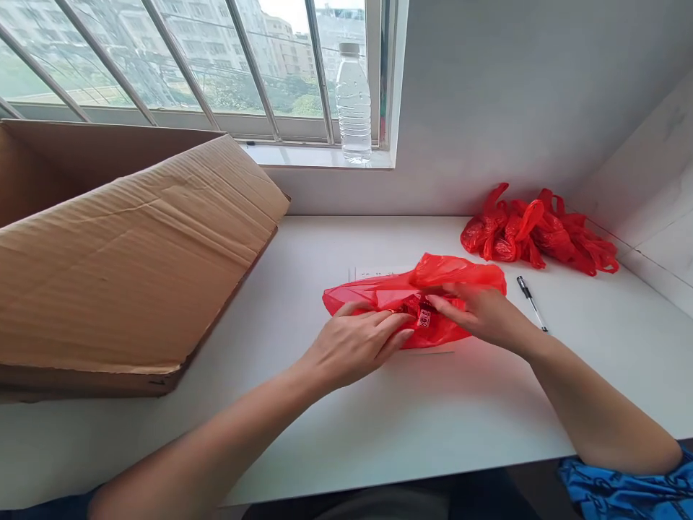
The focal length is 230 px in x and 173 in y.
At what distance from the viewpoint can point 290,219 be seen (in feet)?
1.950

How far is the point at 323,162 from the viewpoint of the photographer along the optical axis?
0.649 metres

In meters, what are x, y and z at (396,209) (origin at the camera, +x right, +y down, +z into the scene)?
(0.131, -0.174, 0.580)

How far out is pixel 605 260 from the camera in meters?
0.360

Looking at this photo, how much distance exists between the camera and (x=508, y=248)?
428 millimetres

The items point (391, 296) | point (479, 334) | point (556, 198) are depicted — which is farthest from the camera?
point (556, 198)

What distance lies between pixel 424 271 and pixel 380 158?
1.544ft

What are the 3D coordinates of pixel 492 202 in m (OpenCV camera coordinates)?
(0.360, -0.192, 0.502)

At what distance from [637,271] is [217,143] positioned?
853mm

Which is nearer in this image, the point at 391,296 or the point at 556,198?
the point at 391,296

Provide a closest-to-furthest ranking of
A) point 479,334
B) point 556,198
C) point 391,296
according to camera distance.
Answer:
point 479,334, point 391,296, point 556,198

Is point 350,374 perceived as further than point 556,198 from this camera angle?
No

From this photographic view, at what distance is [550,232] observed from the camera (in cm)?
41.6

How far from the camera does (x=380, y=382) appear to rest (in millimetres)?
300

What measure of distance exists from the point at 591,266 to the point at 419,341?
464 mm

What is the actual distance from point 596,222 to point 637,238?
0.100m

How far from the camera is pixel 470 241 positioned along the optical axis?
0.470 meters

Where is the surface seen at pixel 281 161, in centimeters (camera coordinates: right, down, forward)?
(-16.4, -34.3, 65.3)

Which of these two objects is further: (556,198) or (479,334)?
(556,198)

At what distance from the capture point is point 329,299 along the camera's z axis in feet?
1.023

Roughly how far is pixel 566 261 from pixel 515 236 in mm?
136

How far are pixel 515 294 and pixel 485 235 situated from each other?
7.31 inches

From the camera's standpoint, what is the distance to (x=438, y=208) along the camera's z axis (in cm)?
57.1
